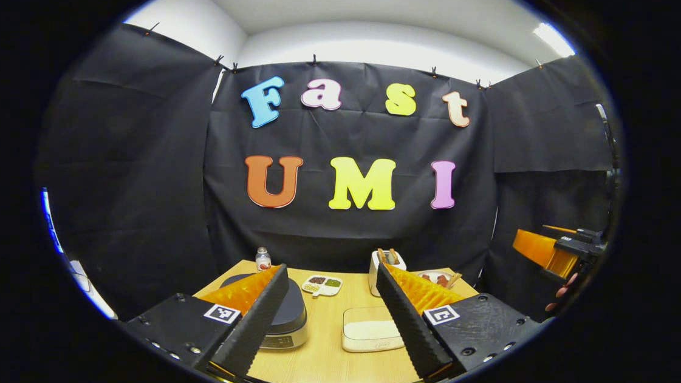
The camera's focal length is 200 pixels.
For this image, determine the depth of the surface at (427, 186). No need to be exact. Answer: Estimated at 93 cm.
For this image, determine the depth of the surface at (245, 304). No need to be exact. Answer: Estimated at 8 cm.
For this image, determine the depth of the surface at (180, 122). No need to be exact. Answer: Estimated at 66 cm.
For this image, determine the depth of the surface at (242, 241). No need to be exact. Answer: Estimated at 93 cm.
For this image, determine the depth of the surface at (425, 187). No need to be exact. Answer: Estimated at 93 cm.
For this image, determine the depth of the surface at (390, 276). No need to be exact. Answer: Estimated at 12 cm.
